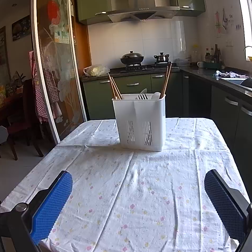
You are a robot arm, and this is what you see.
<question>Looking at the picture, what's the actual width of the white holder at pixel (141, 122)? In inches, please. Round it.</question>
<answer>6 inches</answer>
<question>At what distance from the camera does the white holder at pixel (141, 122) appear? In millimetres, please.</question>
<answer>454 millimetres</answer>
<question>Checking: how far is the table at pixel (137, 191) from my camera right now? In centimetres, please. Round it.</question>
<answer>34 centimetres</answer>
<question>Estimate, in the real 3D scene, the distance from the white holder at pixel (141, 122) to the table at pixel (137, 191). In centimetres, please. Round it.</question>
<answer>19 centimetres</answer>
